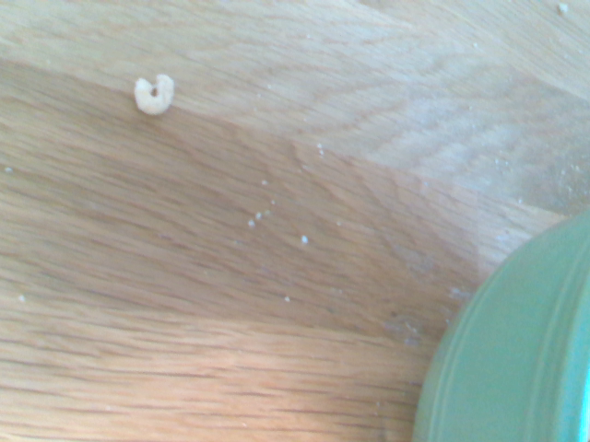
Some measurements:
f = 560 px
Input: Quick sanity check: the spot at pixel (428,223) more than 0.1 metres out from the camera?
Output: yes
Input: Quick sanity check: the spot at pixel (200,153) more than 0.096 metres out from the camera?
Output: yes
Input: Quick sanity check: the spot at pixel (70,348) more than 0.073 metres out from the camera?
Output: yes
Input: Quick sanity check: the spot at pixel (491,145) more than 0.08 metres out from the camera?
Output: yes
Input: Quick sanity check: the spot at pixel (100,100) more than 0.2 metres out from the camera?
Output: no
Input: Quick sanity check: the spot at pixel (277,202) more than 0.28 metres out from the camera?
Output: no
